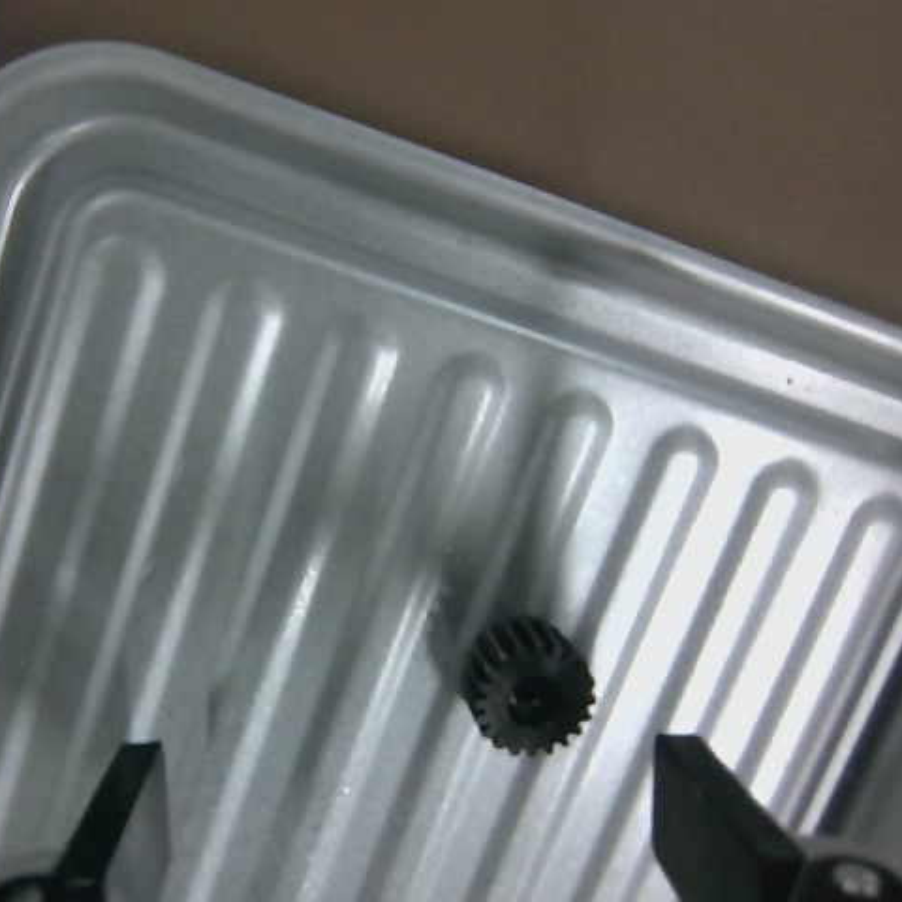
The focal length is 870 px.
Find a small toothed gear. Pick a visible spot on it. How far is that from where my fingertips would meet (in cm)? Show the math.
Where the fingertips would meet: pixel (404, 765), depth: about 16.0 cm
Small toothed gear: pixel (527, 681), depth: about 14.7 cm
Forward = object depth - fingertip depth = 14.7 - 16.0 = -1.3 cm
Right of the fingertips: about 2.0 cm
Down from the fingertips: about -1.9 cm
Total distance = sqrt(forward^2 + right^2 + down^2) = sqrt((-1.3)^2 + 2.0^2 + (-1.9)^2) = 3.0 cm
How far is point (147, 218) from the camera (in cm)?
13.9
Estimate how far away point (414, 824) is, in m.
0.16
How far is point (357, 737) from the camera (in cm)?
15.7
